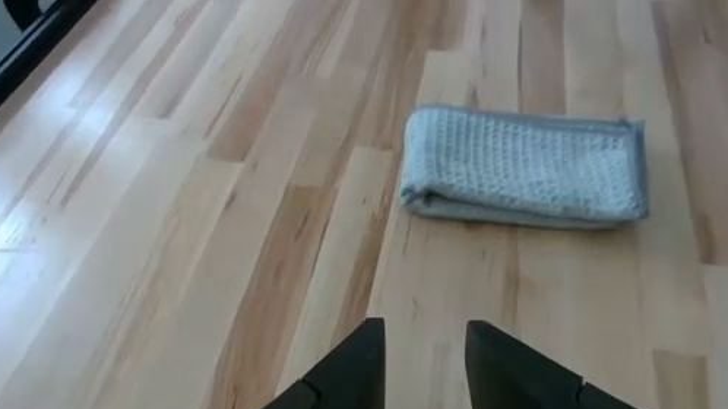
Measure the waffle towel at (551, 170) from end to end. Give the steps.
Real size ≈ 19.2 cm
Endpoints: (404, 158), (645, 178)
Size in pixels = √((645 − 404)² + (178 − 158)²) = 242 px
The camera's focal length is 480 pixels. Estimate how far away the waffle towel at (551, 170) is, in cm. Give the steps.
Depth = focal length × real size / size in pixels = 480 × 19.2 / 242 = 38.1 cm
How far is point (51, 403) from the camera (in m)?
0.308
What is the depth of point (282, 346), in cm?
32.1
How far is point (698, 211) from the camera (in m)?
0.395
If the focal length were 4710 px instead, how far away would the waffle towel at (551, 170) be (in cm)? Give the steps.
Depth = focal length × real size / size in pixels = 4710 × 19.2 / 242 = 373.7 cm
